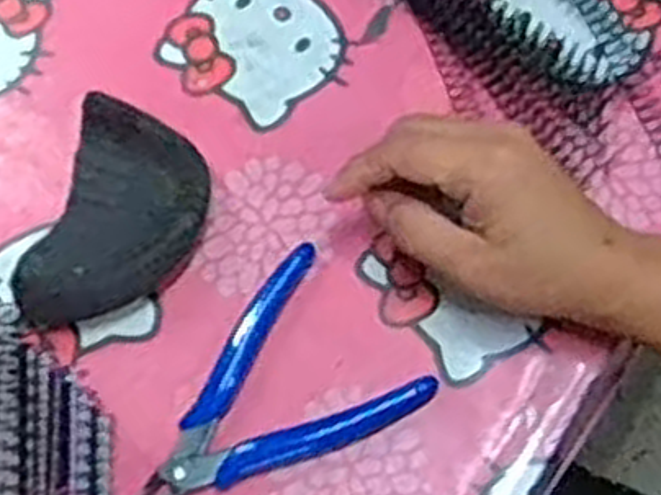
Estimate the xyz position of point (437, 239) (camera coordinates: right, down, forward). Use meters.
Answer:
(0.042, -0.003, 0.462)

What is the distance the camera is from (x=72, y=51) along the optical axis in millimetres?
571

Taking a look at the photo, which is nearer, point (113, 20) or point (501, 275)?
point (501, 275)

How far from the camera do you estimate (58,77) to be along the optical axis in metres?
0.566

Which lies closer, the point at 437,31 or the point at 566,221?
the point at 566,221

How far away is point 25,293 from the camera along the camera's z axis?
1.682 feet

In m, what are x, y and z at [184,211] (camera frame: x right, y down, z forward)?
(-0.064, -0.016, 0.527)

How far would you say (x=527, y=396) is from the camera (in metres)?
0.492

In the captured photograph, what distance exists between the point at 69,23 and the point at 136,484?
8.96 inches

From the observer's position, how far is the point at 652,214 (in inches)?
20.06

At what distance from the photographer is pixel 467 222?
1.511 ft

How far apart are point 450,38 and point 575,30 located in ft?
0.191

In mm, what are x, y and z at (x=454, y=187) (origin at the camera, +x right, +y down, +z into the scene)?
(48, -23, 452)

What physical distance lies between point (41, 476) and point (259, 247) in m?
0.149

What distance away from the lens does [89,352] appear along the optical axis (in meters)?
0.512

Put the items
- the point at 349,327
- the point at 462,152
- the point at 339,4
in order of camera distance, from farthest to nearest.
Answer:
1. the point at 339,4
2. the point at 349,327
3. the point at 462,152

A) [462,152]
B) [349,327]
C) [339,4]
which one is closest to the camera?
[462,152]

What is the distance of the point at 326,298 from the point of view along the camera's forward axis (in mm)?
513

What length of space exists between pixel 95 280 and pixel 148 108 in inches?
3.48

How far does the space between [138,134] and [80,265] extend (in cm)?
6.3

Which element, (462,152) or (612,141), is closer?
(462,152)

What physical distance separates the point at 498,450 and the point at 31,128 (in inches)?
10.27

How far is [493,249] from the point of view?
0.452m
